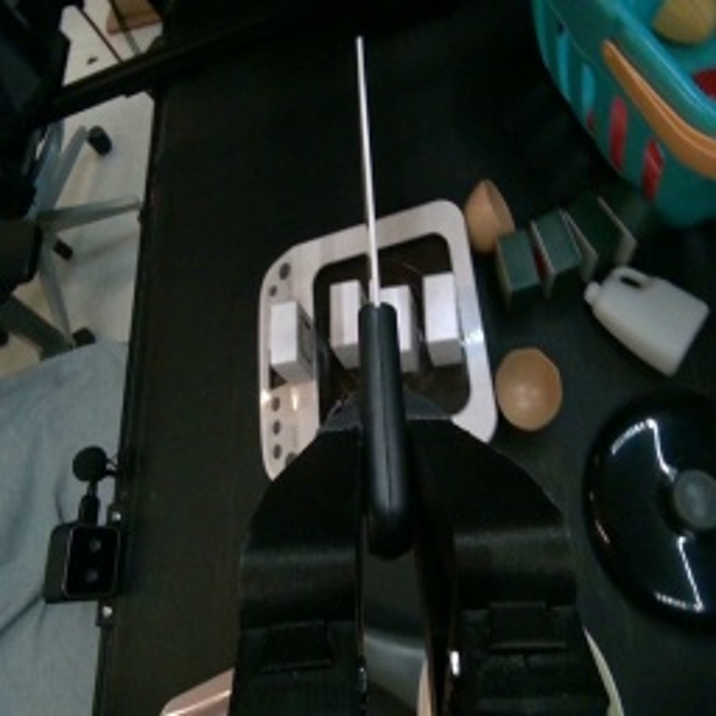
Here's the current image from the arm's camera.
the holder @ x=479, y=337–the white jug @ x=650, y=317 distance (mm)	112
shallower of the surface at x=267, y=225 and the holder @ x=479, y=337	holder @ x=479, y=337
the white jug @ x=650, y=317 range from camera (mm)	291
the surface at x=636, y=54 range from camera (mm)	234
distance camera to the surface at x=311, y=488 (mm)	86
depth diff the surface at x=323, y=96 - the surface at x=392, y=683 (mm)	188
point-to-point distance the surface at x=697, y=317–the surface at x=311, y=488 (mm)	302
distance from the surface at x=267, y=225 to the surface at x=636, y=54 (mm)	310
